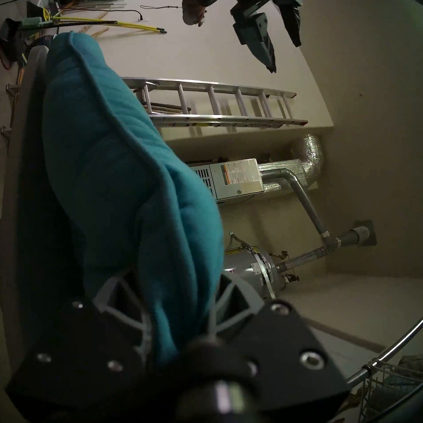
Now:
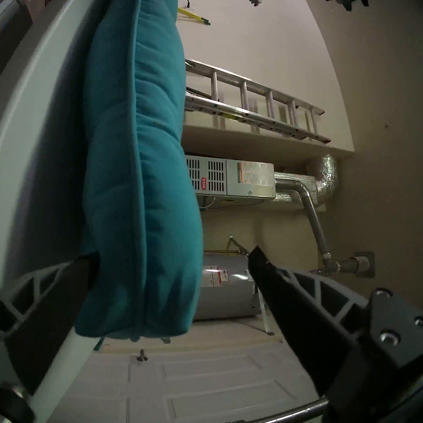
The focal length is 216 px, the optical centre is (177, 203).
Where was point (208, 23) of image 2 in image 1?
[165, 32]
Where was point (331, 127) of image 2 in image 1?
[306, 107]
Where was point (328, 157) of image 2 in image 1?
[309, 137]
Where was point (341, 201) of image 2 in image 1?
[330, 175]
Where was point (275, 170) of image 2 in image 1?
[259, 162]
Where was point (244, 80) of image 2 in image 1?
[210, 85]
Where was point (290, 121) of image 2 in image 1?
[263, 112]
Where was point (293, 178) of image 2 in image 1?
[278, 166]
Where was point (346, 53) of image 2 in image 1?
[307, 28]
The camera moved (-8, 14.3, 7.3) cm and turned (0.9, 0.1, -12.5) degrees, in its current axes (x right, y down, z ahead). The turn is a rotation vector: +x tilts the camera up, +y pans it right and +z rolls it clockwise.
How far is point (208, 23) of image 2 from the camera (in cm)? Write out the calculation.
In image 1: (165, 32)
Lens distortion: too large to triangulate
Depth by eye ≈ 213.5 cm
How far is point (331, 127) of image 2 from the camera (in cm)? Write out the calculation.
In image 1: (306, 107)
Lens distortion: too large to triangulate
Depth by eye ≈ 220.6 cm
